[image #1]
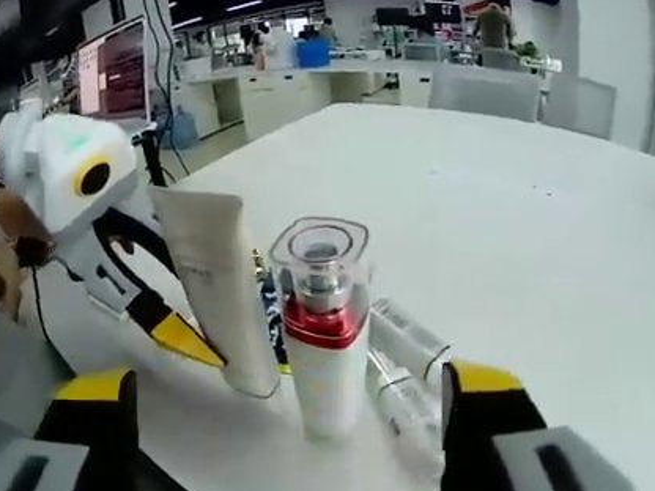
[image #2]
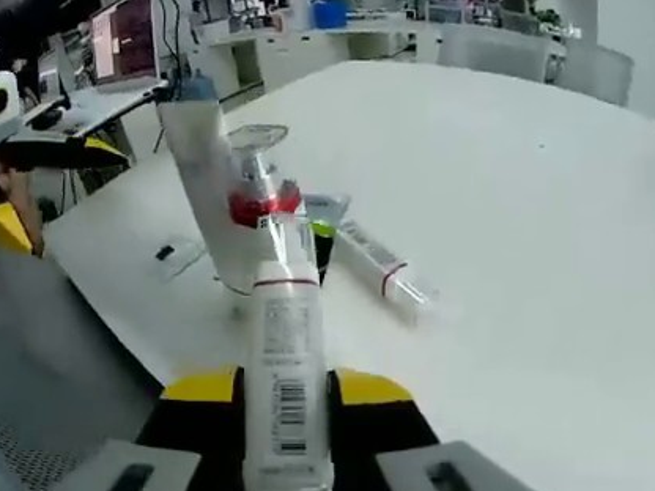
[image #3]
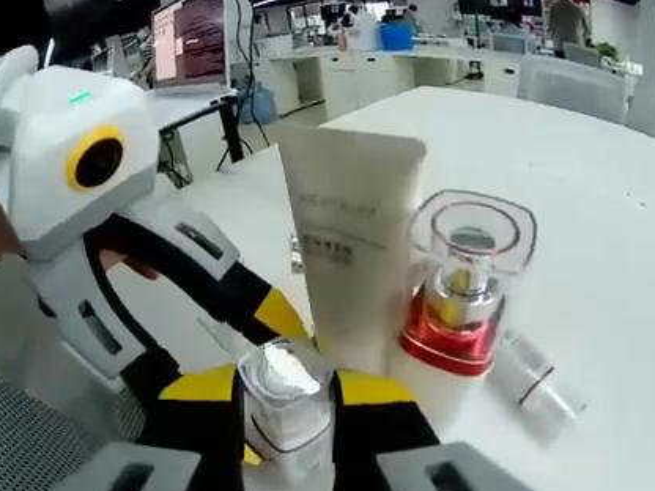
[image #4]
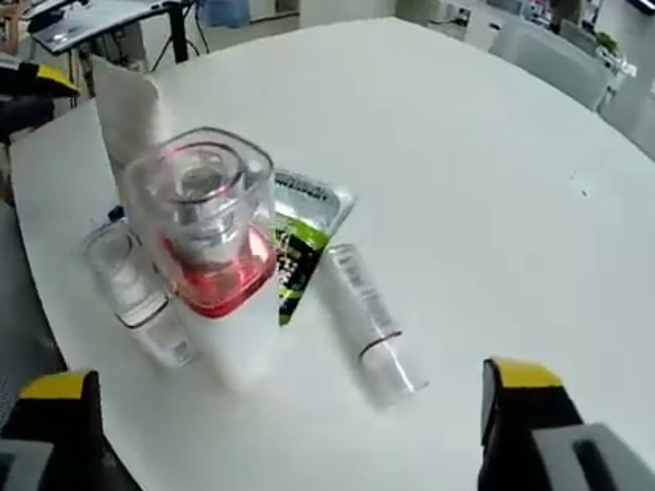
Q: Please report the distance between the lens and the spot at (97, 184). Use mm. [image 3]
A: 103 mm
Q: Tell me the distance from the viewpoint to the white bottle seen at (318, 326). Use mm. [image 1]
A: 148 mm
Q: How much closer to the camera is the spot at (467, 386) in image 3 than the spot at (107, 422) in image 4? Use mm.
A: 60 mm
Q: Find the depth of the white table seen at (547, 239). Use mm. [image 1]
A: 389 mm
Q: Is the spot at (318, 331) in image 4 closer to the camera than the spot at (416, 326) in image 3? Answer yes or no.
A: no
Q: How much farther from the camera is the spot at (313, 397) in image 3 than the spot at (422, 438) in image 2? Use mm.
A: 30 mm
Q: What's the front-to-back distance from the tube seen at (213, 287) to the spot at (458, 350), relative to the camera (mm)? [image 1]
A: 111 mm
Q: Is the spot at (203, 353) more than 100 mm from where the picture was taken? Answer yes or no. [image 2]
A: yes
